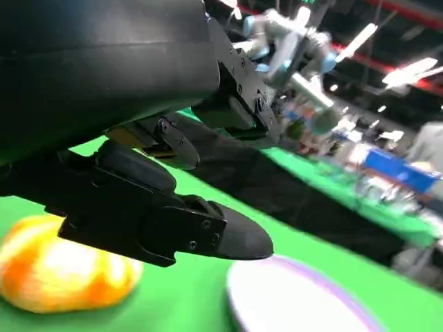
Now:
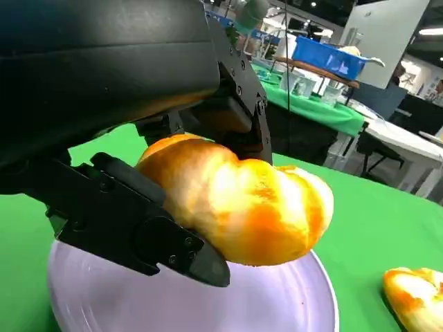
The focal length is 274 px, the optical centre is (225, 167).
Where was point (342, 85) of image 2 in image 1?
[412, 197]
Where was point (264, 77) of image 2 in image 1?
[335, 178]
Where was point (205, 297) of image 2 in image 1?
out of view
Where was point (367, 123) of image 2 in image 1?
[437, 238]
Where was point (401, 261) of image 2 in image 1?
out of view
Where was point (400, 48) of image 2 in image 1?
out of view
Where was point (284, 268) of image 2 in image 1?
out of view
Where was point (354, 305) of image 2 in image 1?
out of view
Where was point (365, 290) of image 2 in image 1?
out of view
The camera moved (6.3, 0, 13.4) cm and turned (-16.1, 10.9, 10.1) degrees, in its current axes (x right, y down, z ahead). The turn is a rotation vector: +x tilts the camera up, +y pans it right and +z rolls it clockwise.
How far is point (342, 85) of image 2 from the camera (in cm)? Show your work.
In image 1: (412, 197)
Lens distortion: small
With the camera's turn undone = (412, 197) rotated by (16.1, -10.9, -10.1) degrees = (343, 94)
Shift in y = 94 − 85 = 9 px, too small to triangulate
Depth ≈ 98.7 cm
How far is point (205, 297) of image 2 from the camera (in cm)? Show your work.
In image 1: out of view, so can't triangulate
Depth ≈ 18.9 cm
